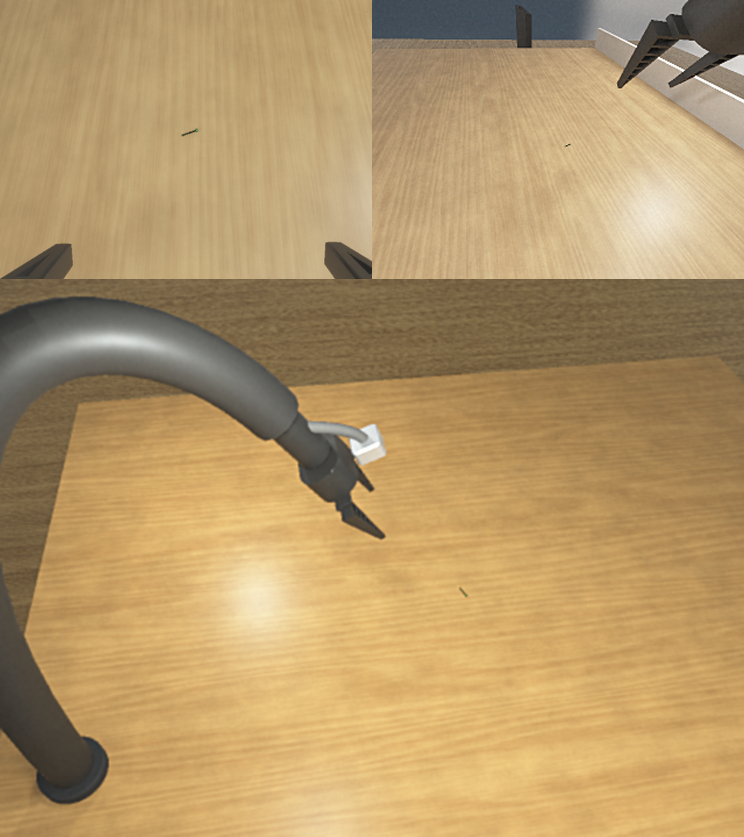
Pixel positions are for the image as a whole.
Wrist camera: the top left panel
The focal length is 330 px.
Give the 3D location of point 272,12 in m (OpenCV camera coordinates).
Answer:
(0.126, -0.185, 0.478)

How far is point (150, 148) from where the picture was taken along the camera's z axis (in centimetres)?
40.3

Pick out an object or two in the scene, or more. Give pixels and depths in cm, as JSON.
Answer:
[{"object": "bolt", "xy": [189, 132], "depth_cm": 40.4}]

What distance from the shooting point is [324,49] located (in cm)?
44.2

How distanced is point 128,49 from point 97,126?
0.125 meters

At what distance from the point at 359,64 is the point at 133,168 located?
32.1cm

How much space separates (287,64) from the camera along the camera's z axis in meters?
0.437

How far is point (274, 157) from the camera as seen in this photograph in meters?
0.384

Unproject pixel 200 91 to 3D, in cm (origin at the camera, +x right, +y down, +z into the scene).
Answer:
(1.9, -6.3, 43.2)

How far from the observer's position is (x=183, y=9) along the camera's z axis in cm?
49.4

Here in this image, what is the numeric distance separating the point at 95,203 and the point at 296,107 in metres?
0.268

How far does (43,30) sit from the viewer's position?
0.500 meters

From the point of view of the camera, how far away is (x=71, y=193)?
1.274 ft

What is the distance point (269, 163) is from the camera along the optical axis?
15.02 inches
